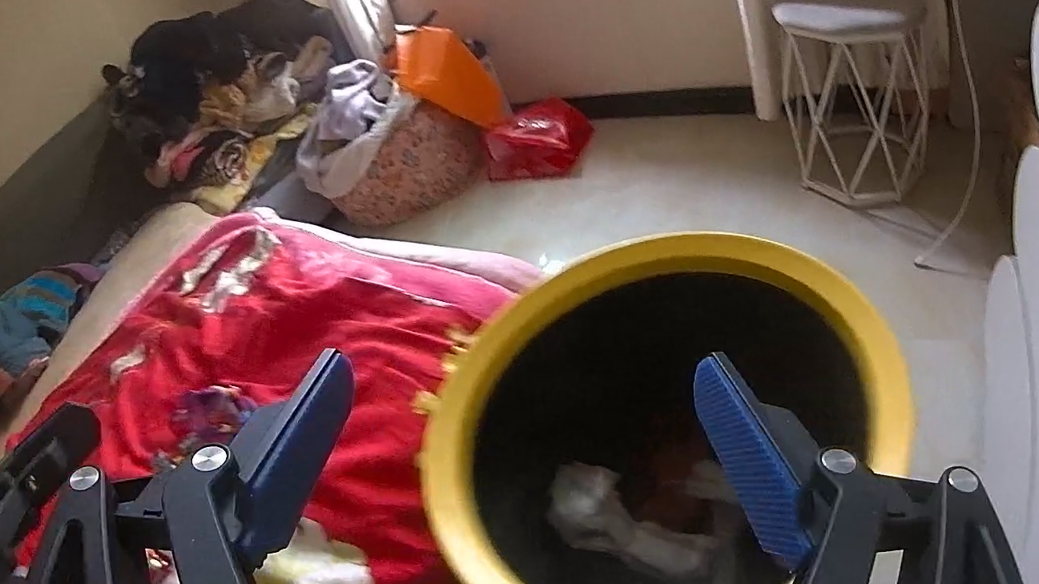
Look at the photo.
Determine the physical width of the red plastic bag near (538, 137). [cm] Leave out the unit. 36.5
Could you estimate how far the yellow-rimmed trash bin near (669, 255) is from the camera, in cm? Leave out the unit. 32.8
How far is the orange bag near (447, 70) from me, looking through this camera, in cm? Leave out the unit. 154.1
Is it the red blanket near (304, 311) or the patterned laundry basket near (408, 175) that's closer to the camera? red blanket
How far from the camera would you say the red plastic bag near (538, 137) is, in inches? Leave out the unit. 61.0
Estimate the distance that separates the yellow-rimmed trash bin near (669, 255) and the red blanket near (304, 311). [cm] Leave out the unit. 34.4
